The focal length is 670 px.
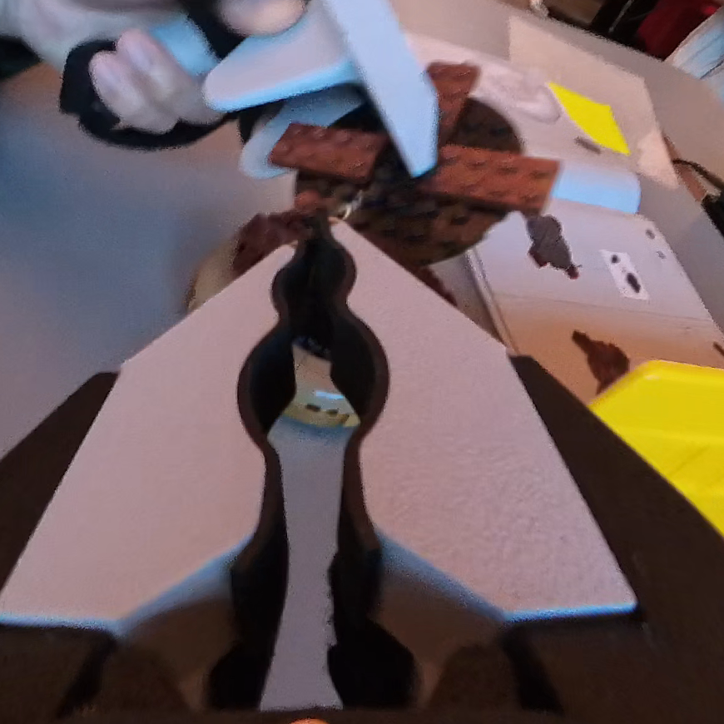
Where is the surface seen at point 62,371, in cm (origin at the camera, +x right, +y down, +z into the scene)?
(-10.5, 0.2, 22.9)

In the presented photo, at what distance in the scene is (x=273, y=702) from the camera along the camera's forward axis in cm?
19.9

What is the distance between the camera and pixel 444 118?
18.0 cm

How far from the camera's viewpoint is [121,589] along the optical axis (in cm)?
6.8

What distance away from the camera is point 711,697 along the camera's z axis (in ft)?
0.206

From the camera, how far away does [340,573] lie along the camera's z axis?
23.0cm

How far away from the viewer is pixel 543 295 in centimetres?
37.2

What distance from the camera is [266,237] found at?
265 mm

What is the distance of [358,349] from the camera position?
10.2cm

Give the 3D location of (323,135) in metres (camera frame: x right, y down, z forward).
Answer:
(-0.011, -0.066, 0.186)

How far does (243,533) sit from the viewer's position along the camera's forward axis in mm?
74
